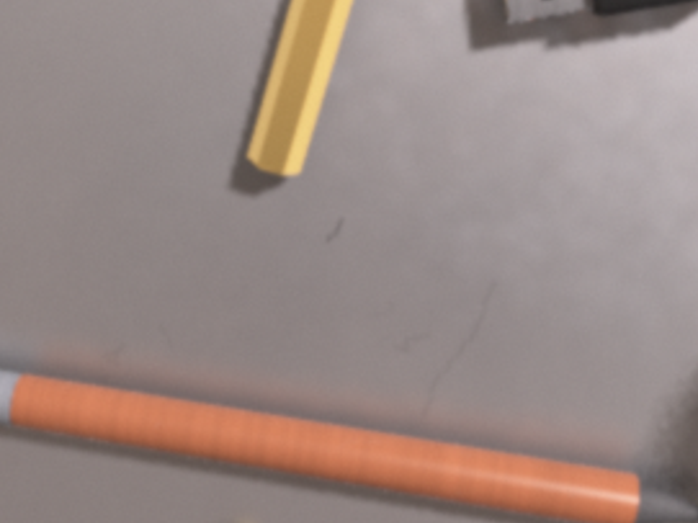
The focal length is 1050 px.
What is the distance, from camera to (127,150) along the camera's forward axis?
173 mm

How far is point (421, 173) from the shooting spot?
6.74 inches

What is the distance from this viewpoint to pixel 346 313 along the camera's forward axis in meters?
0.178

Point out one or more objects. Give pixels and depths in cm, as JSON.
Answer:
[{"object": "pen", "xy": [315, 449], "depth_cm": 17.6}]

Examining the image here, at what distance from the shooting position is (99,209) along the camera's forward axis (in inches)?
6.94

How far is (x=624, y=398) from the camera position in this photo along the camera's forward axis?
0.588 feet

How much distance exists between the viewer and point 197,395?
185 mm

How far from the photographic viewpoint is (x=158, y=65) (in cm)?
16.9

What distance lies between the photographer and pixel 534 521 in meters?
0.187
